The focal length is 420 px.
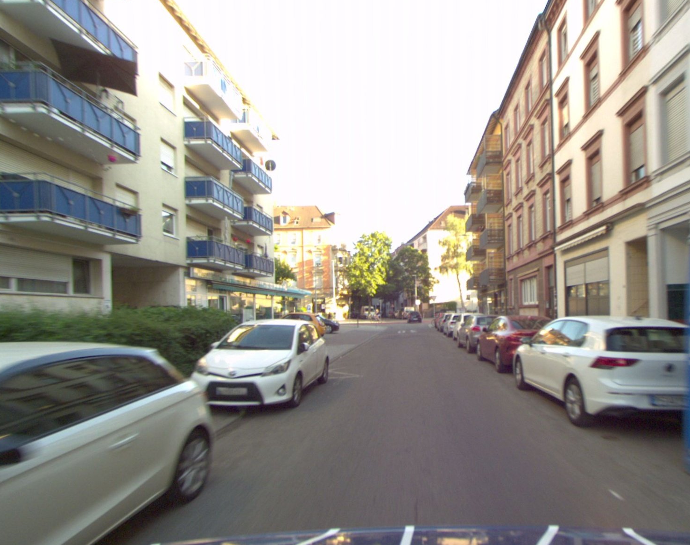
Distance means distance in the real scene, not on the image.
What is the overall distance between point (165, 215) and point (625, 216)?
1888 centimetres

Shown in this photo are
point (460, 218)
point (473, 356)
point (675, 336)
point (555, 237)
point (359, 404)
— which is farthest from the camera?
point (460, 218)

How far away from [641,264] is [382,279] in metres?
59.2

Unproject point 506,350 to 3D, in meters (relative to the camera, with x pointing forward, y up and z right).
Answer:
(9.24, -1.78, 3.75)

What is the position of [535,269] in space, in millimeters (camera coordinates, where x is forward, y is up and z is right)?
(21058, 204, 10024)

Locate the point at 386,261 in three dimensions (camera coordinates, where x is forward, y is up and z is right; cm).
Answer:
(7409, 175, 770)

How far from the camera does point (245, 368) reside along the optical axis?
23.4 feet

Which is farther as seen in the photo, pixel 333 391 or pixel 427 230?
pixel 427 230

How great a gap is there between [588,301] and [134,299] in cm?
1934

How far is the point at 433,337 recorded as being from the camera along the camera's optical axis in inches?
963

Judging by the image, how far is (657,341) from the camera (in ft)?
14.9

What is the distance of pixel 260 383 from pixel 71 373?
12.6 feet

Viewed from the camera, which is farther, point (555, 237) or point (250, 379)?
point (555, 237)

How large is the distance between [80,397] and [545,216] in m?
20.5

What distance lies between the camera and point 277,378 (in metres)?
7.02

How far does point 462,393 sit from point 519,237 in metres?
19.2

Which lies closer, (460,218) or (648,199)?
(648,199)

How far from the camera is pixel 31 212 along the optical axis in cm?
1213

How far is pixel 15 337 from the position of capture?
762 cm

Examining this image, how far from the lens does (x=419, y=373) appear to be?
36.2 feet

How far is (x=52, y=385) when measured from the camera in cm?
285

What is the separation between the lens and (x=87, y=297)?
15.7 meters

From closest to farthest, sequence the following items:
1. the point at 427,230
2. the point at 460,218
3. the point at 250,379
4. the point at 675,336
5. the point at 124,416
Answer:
the point at 124,416 → the point at 675,336 → the point at 250,379 → the point at 460,218 → the point at 427,230
